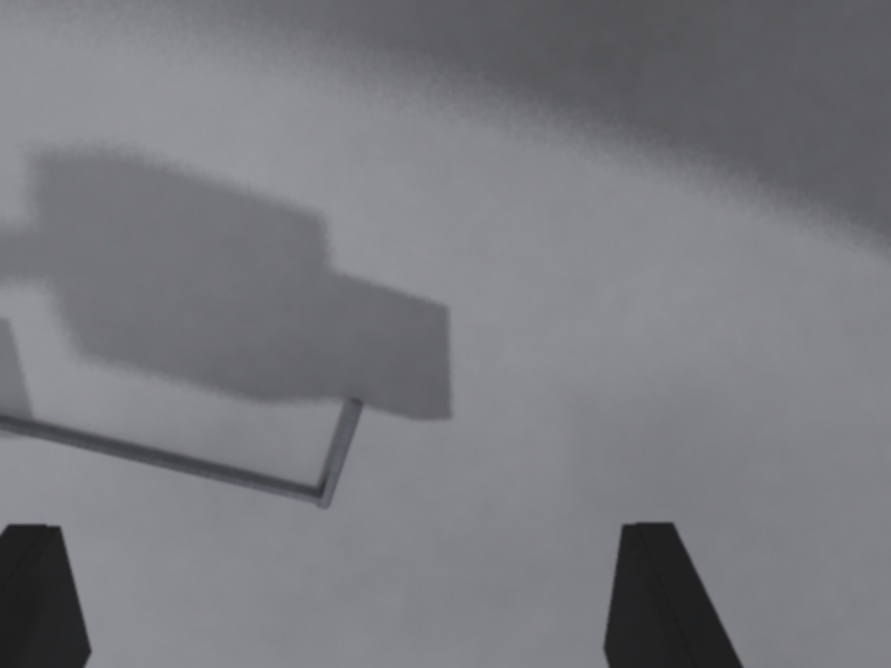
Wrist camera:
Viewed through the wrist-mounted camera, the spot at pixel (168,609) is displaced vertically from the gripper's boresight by forty-seven millimetres down.
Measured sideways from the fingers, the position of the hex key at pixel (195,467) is thirty-five millimetres left.
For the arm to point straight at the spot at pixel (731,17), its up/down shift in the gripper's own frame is seventy-three millimetres up.
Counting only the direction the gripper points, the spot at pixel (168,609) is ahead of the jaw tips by forty-two millimetres.
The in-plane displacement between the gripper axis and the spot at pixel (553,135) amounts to thirty-five millimetres right and fifty-four millimetres up.
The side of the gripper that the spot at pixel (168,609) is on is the left.
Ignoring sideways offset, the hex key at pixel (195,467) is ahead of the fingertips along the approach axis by forty-four millimetres.
